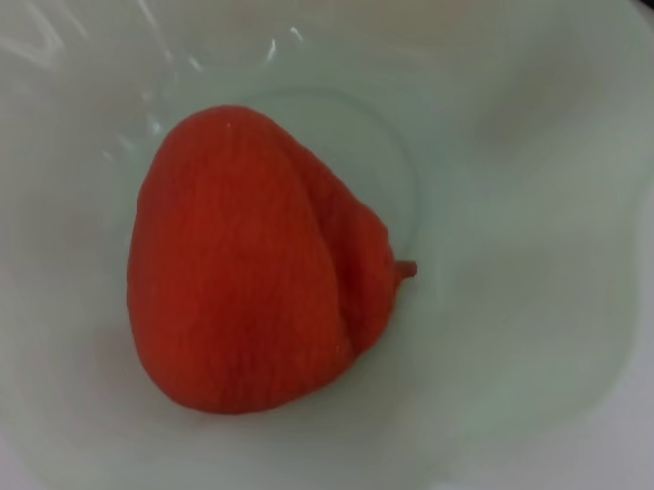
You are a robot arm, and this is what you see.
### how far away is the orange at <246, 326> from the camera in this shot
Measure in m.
Around 0.196 meters.

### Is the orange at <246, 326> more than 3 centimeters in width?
Yes.

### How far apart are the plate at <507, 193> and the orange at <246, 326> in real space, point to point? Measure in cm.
It's about 9.6 centimeters.

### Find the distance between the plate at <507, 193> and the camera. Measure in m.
Roughly 0.236 meters.

